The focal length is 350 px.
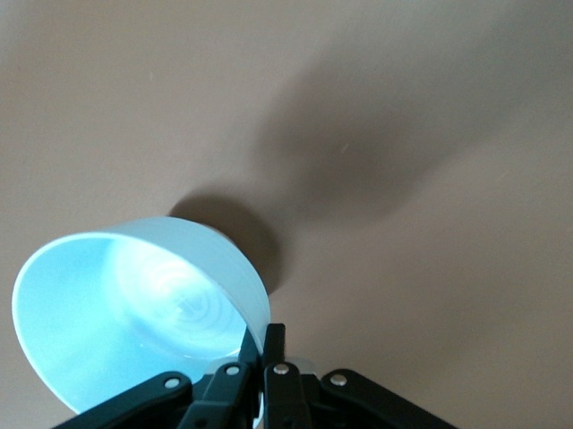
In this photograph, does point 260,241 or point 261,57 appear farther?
point 260,241

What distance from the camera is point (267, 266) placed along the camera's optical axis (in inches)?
12.31

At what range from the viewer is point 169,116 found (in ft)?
0.900

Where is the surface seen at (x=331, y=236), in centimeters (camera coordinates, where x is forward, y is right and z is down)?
(28.9, 3.6, 1.7)

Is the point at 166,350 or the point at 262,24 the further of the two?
the point at 262,24

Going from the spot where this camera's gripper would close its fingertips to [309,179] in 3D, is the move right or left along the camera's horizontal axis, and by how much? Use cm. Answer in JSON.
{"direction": "right", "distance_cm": 2.7}

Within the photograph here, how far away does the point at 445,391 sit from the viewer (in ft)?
1.075

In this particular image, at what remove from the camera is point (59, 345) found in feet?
0.553

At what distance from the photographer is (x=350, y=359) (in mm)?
334

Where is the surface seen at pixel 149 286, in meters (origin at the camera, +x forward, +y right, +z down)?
(0.192, -0.078, 0.039)

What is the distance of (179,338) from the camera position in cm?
20.1

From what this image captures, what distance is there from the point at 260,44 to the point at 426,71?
0.378ft

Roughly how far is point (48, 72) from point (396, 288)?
0.341 metres

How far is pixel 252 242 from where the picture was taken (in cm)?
30.7

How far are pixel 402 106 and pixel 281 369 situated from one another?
0.637 feet

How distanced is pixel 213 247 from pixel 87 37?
22.3 cm

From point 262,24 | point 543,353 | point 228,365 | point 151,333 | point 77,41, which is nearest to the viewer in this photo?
point 228,365

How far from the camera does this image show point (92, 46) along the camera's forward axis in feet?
0.871

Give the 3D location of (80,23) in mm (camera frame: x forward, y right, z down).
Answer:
(260, -158, -146)

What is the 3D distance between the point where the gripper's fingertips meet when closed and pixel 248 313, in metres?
0.030

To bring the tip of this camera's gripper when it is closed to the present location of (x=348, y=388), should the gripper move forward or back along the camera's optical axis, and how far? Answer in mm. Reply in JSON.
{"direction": "back", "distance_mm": 60}

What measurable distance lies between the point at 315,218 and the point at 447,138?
0.114 meters

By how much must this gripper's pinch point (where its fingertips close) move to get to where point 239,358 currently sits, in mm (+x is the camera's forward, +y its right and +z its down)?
(-36, -7, -7)

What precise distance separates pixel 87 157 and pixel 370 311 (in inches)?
11.25

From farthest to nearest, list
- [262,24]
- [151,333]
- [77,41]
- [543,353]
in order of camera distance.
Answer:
1. [543,353]
2. [77,41]
3. [262,24]
4. [151,333]

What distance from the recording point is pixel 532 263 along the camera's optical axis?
26.1 cm

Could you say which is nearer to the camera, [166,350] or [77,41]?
[166,350]
